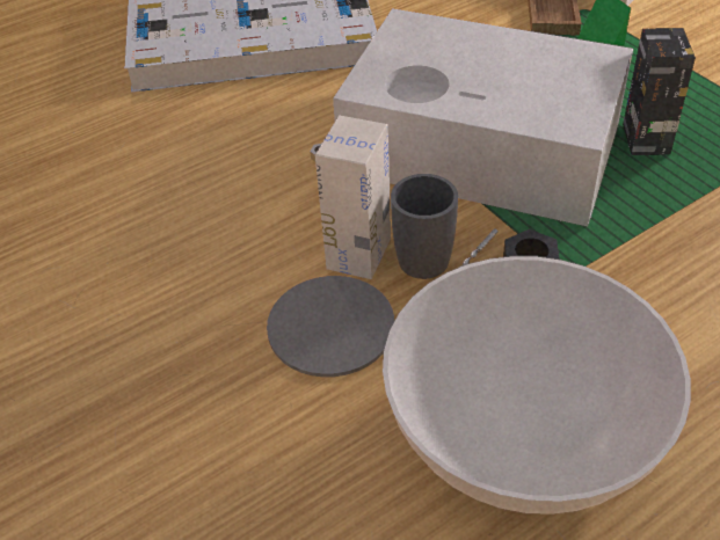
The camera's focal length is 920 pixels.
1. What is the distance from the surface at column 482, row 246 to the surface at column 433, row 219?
Approx. 8.1 centimeters
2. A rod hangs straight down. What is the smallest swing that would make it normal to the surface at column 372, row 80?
Approx. 0 degrees
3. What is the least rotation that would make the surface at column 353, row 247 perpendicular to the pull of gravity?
Approx. 90 degrees
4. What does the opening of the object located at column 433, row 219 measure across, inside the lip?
Approx. 4.2 centimeters
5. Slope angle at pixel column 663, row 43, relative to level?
Approx. 0 degrees
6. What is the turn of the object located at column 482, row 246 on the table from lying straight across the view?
Approx. 53 degrees
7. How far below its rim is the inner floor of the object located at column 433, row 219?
Approx. 6.1 centimeters
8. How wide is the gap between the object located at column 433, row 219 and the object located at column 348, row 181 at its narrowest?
Approx. 0.7 centimeters
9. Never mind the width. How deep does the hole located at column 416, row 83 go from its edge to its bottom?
Approx. 1.6 centimeters
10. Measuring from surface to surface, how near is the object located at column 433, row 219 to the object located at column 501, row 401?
Approx. 5.2 centimeters
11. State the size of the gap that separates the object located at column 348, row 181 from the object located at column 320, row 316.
Approx. 0.5 centimeters
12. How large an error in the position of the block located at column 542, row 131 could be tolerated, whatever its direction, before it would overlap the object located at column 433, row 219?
Approx. 5.2 centimeters
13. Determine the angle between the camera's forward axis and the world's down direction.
Approx. 44 degrees
